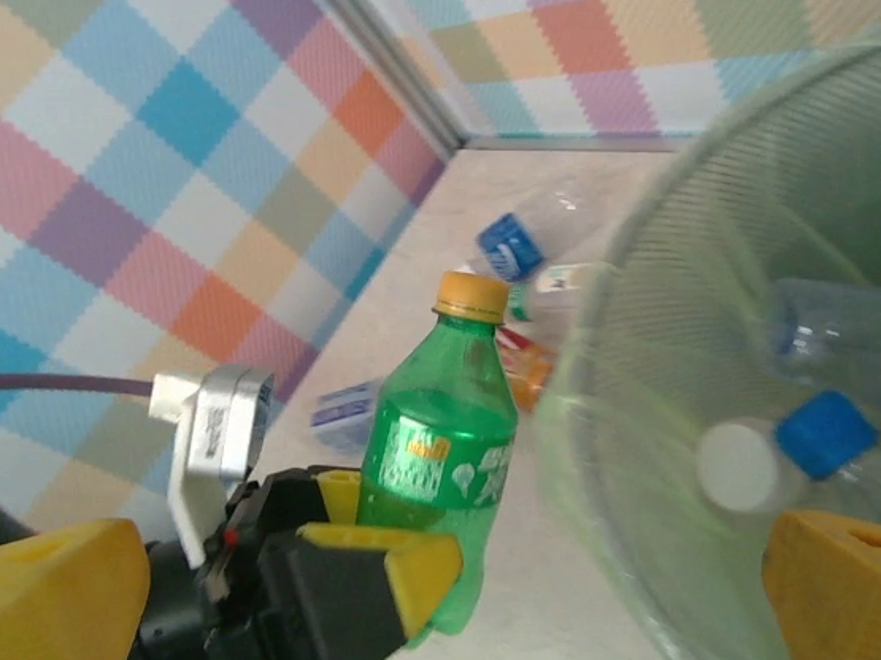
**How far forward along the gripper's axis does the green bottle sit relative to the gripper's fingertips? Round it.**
13 cm

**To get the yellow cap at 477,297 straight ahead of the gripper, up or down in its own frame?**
down

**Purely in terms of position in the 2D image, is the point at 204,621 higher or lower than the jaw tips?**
lower

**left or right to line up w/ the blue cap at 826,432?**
right

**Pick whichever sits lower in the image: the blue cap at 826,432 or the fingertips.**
the fingertips

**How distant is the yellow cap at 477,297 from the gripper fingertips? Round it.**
17 cm

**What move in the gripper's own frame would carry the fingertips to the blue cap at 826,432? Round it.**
14 cm right, then 7 cm down, then 12 cm forward

